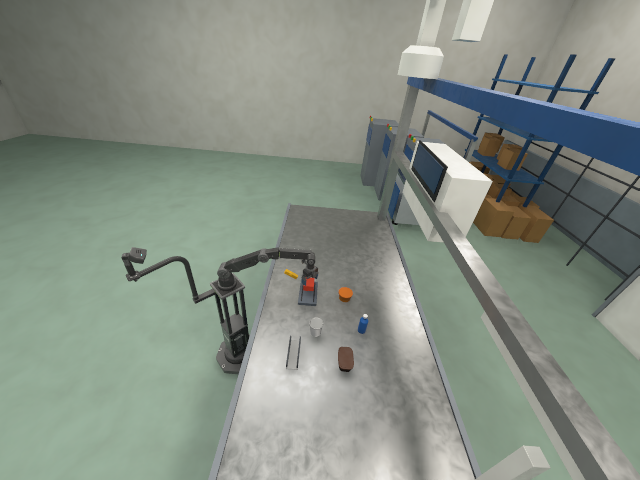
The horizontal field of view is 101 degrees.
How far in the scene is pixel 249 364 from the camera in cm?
148.6

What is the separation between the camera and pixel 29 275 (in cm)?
305.2

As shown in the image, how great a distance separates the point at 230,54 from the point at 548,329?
293.21 inches

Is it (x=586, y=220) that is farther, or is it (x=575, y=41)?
(x=575, y=41)

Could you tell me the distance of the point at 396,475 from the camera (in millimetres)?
1140

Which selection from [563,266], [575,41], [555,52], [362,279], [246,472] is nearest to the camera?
[246,472]

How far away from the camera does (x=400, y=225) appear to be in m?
4.653

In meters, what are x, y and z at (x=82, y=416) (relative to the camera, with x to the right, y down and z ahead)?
(-1.777, 1.321, 1.979)

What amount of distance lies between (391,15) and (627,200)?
5.259 m

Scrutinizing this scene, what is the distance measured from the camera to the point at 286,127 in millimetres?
6698

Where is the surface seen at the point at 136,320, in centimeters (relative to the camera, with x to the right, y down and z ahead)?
(-186.1, 81.6, 268.2)

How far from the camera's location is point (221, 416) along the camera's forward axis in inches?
80.77

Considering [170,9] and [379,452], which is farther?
[170,9]

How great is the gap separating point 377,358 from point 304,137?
6268mm

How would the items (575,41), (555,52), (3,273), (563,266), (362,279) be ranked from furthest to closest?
(555,52) > (575,41) > (563,266) > (3,273) > (362,279)

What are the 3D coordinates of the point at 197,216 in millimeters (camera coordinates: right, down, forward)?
(-2022, -388, 4365)

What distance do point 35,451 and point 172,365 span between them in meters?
0.892

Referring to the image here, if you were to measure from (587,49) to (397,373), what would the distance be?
6950mm

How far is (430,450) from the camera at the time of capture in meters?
1.223

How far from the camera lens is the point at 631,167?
566 millimetres

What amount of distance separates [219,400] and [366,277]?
1553 millimetres

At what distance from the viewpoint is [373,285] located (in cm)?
208.2

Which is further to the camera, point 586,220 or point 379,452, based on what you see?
point 586,220
